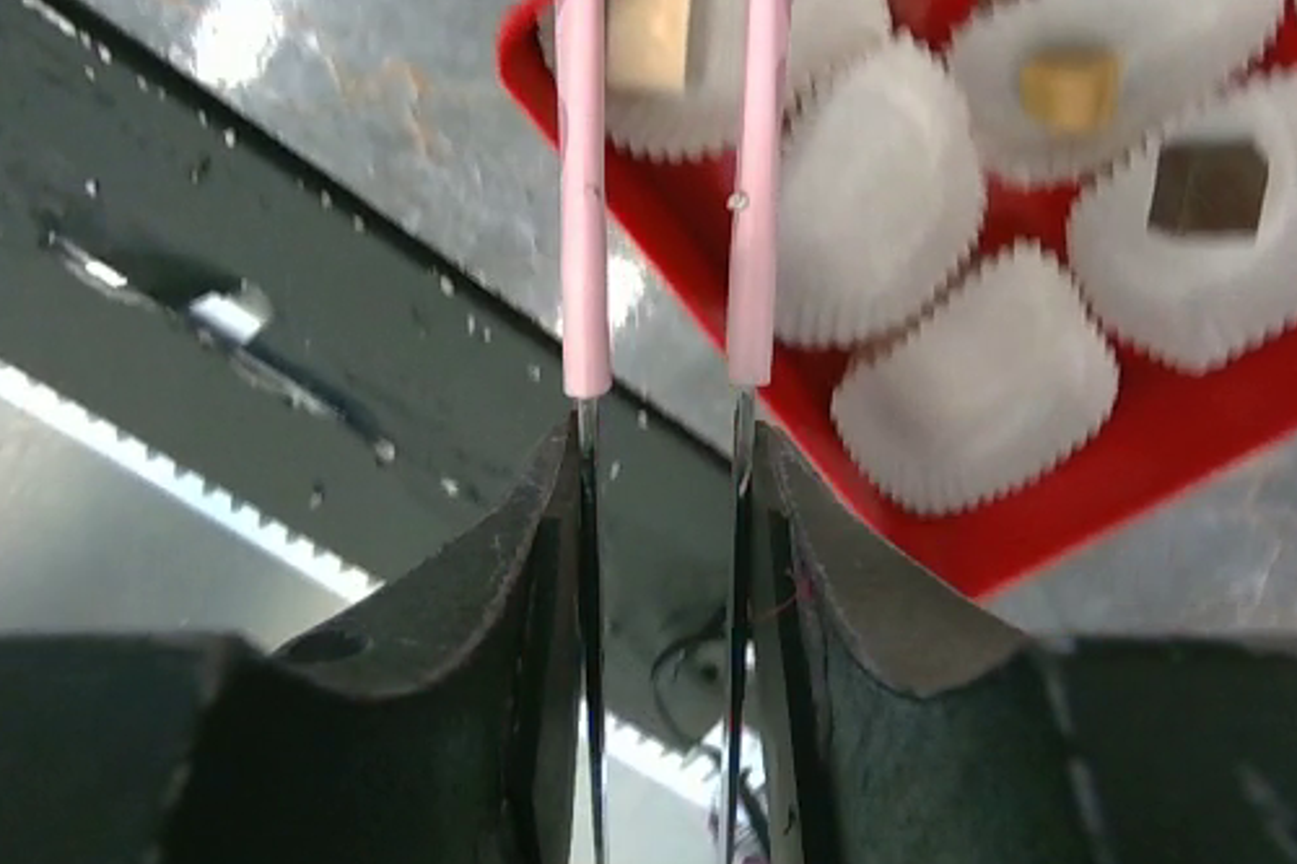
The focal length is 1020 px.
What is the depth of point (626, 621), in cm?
36.3
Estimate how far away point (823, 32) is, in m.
0.26
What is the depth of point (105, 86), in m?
0.29
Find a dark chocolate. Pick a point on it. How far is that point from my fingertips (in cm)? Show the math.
Where the fingertips would meet: at (667, 440), depth ≈ 14.9 cm
Dark chocolate: at (1210, 180), depth ≈ 28.2 cm
Forward = object depth − fingertip depth = 28.2 − 14.9 = 13.3 cm
Right of the fingertips ≈ 15.0 cm
Down from the fingertips ≈ -5.4 cm
Straight-line distance = √(forward² + right² + down²) = √(13.3² + 15.0² + (-5.4)²) = 20.8 cm
